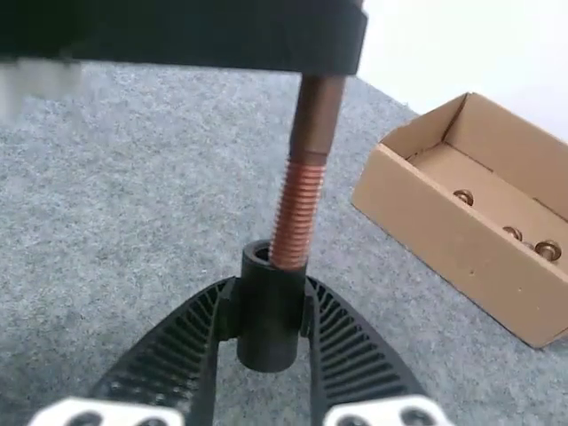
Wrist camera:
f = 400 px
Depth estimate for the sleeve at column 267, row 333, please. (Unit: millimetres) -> 121mm
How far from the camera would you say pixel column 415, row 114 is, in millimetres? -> 506mm
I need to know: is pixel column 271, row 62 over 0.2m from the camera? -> no
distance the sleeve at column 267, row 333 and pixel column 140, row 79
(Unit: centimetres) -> 38.2cm
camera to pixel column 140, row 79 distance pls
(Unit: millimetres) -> 423mm
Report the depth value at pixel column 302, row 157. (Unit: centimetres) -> 10.7cm
